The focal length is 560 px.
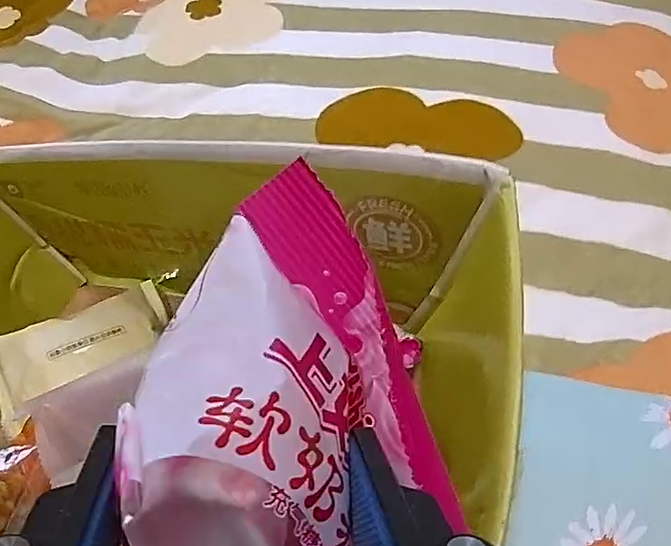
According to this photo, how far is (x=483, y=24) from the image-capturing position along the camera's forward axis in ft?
2.566

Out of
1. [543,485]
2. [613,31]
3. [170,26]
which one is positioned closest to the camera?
[543,485]

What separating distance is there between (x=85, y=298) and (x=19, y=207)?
78 mm

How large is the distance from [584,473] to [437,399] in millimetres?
104

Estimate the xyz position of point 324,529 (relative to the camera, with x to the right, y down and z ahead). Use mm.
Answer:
(-1, 47, 96)

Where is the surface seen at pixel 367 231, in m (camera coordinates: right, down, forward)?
(0.014, -0.018, 0.247)

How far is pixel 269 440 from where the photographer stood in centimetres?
9.3

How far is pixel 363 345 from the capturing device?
120mm

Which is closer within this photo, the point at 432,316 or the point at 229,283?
the point at 229,283

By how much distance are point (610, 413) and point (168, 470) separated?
0.904 feet

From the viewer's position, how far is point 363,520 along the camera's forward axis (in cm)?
9.2

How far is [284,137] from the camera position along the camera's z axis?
71.1 cm

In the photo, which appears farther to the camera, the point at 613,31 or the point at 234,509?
the point at 613,31

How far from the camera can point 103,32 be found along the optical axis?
93.3cm

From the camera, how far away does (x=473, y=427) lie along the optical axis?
0.593 feet

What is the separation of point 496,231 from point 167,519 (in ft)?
0.510

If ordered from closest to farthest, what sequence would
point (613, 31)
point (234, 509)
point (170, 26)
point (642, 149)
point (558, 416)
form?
point (234, 509) < point (558, 416) < point (642, 149) < point (613, 31) < point (170, 26)

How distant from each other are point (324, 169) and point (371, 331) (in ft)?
0.384

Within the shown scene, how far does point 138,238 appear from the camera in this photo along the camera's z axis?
300 millimetres

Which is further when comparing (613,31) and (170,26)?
(170,26)

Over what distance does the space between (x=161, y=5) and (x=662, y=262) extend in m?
0.924

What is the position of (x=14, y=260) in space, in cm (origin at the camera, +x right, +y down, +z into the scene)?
(-20.2, -1.0, 31.4)

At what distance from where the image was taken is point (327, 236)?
0.408 feet
